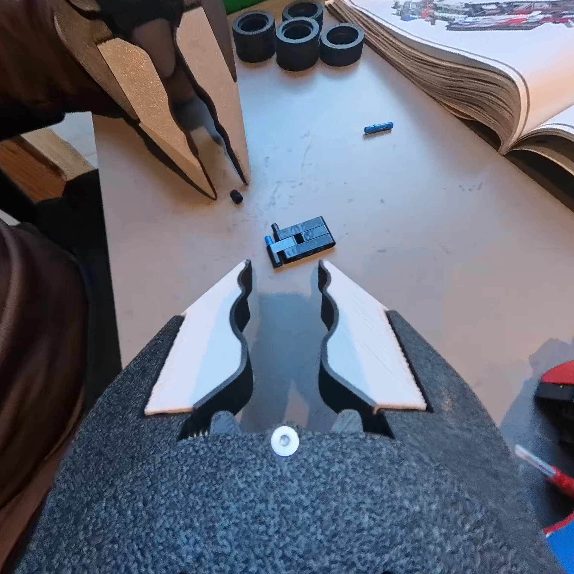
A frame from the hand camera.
From the lens, pixel x=553, y=228 is about 166 mm away.
The z-distance from the camera to pixel x=444, y=464 is 52 mm.
The estimated distance from pixel x=384, y=136 to pixel x=526, y=254 is 139 mm.
From the lens, pixel x=459, y=180 is about 185 mm away.
